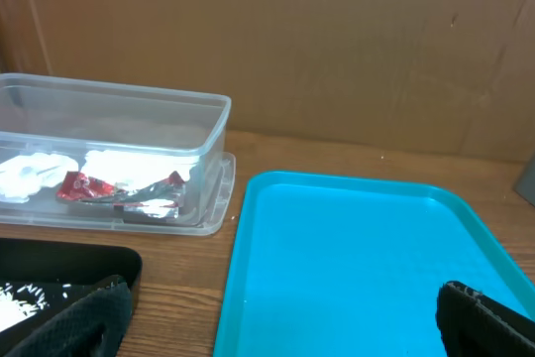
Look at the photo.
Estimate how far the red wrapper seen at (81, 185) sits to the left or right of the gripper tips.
20.7 cm left.
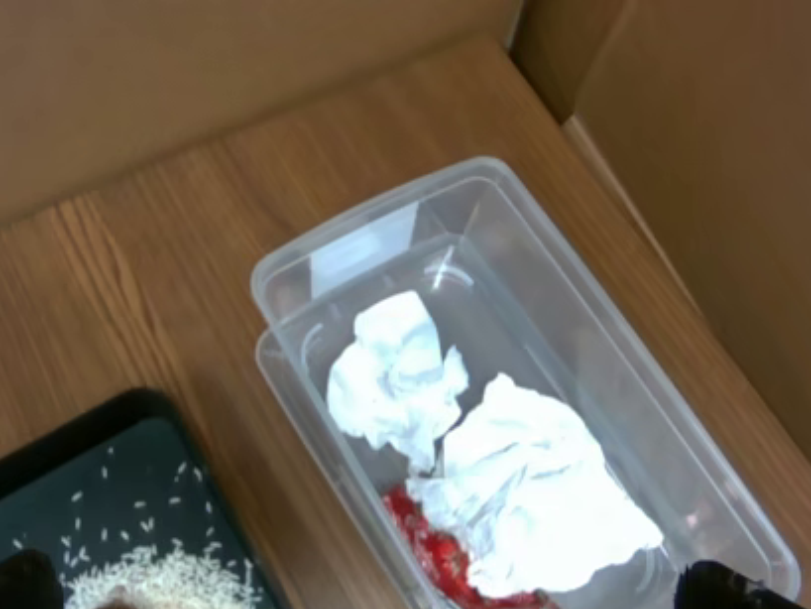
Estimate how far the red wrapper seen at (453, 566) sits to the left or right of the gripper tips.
5.0 cm right.
